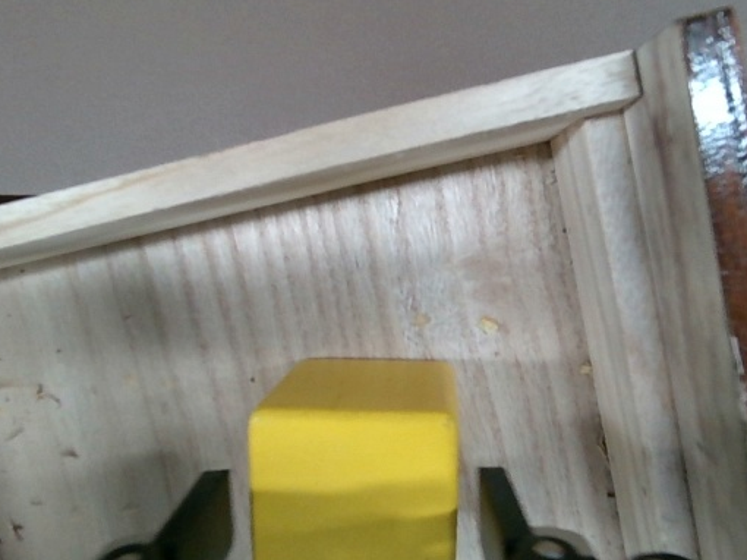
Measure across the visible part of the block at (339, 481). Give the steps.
Actual size ≈ 5.0 cm
Edges: (251, 479), (456, 484)
Apparent size = √((456 − 251)² + (484 − 479)²) = 205 px
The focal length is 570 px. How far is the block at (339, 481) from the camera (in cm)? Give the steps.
Depth = focal length × actual size ÷ apparent size = 570 × 5.0 ÷ 205 = 13.9 cm
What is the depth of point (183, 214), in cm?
16.1
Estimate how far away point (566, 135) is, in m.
0.151
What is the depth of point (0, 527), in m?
0.219
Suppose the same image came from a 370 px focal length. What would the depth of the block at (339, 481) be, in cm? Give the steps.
Depth = focal length × actual size ÷ apparent size = 370 × 5.0 ÷ 205 = 9.0 cm
